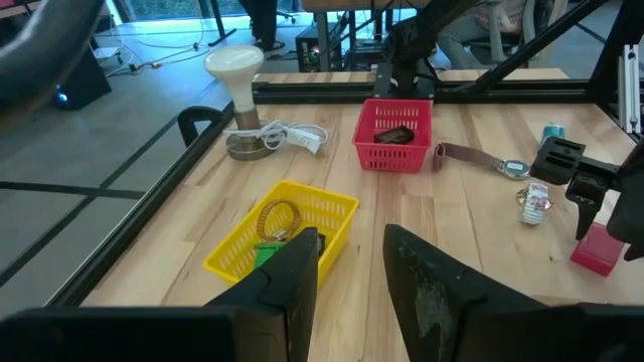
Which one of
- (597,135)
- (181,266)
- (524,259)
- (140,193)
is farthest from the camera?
(140,193)

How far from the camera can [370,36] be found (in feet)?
10.16

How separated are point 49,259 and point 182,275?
67.20 inches

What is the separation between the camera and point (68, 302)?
1.191 ft

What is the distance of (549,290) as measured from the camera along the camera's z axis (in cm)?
33.2

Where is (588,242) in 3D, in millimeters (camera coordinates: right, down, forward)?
(289, 64, 353)

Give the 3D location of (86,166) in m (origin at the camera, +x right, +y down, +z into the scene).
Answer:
(-1.670, -0.127, 2.264)

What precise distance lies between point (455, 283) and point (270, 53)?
12.420ft

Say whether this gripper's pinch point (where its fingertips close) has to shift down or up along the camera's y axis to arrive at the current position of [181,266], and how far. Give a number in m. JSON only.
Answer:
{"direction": "down", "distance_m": 0.083}

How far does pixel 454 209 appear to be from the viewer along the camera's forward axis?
0.43m

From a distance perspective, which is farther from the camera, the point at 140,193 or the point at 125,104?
the point at 125,104

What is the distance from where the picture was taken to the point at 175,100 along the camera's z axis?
9.969 ft

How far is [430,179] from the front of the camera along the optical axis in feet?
1.60

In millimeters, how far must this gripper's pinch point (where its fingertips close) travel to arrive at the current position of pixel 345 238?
286

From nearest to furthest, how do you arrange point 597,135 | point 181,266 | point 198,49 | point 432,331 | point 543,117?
point 432,331
point 181,266
point 597,135
point 543,117
point 198,49

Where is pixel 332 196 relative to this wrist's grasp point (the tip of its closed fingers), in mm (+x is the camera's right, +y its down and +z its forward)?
(0, -4, 285)

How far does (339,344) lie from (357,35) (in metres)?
3.25

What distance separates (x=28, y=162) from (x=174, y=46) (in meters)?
2.59

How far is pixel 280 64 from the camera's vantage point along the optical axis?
3.23 meters

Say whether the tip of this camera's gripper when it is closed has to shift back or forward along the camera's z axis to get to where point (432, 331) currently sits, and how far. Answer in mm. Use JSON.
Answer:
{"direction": "back", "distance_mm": 39}

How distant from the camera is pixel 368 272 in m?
0.37

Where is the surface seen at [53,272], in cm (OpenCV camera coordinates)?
(-128.3, 41.6, 153.0)

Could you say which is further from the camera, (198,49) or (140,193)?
(198,49)

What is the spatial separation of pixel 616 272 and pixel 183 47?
4911mm

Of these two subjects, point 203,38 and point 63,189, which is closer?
point 63,189

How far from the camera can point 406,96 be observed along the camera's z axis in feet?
2.14

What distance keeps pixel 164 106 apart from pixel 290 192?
3.00 meters
